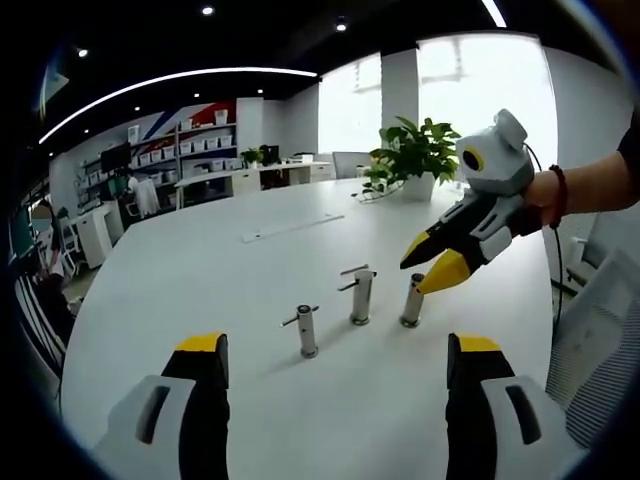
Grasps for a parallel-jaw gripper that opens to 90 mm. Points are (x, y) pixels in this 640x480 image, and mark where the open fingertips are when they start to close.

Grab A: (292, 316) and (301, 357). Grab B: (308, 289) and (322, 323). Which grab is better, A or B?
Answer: A

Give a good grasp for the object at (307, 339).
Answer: [[260, 336], [336, 326]]

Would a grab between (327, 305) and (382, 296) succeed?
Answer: Yes

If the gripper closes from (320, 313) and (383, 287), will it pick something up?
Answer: Yes

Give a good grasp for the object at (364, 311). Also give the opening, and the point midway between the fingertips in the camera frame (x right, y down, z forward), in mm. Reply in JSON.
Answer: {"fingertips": [[319, 299], [388, 294]], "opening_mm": 78, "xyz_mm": [25, 60, 228]}

